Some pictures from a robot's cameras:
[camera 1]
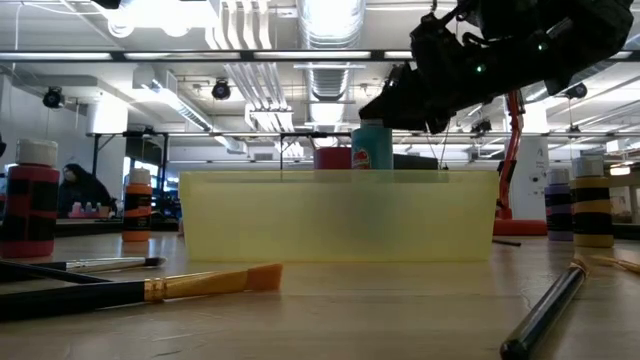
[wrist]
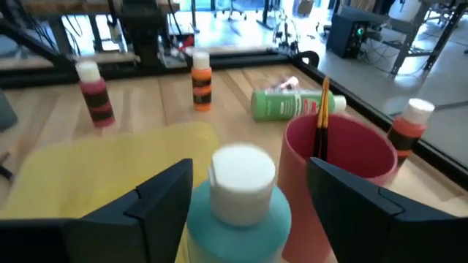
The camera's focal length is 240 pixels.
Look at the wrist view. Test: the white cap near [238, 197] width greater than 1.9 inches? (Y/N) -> N
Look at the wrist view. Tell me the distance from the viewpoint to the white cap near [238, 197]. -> 3.4 inches
